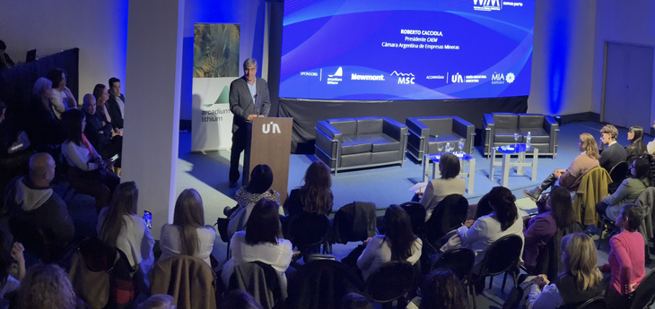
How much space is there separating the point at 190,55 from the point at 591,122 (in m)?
8.66

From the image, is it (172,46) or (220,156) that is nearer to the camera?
(172,46)

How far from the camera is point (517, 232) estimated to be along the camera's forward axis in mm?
5000

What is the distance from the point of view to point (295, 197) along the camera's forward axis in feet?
18.4

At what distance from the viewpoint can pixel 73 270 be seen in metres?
4.00

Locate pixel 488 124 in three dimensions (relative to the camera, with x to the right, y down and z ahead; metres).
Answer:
(2.49, -0.47, 9.89)

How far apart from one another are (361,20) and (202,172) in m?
3.39

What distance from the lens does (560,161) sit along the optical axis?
9.89 metres

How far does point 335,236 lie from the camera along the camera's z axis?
5523mm

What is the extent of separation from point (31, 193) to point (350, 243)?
306 cm

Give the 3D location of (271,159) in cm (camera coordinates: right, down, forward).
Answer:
(-61, 6, 693)

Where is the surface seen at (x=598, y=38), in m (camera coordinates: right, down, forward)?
(5.58, -2.40, 13.15)

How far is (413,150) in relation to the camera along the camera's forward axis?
9562 mm

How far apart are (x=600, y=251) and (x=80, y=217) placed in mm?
5378

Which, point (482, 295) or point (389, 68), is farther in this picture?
point (389, 68)

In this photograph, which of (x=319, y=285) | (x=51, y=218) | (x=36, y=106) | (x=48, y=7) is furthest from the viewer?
(x=48, y=7)

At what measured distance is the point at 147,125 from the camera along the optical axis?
5645 millimetres

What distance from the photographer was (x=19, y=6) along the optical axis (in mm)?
8117

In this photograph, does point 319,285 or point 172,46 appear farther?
point 172,46

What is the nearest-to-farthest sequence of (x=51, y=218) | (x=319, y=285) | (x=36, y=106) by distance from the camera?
(x=319, y=285) → (x=51, y=218) → (x=36, y=106)

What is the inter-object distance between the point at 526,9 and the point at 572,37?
2.43 meters

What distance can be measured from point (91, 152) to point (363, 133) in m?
4.34

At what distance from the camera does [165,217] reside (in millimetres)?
5879
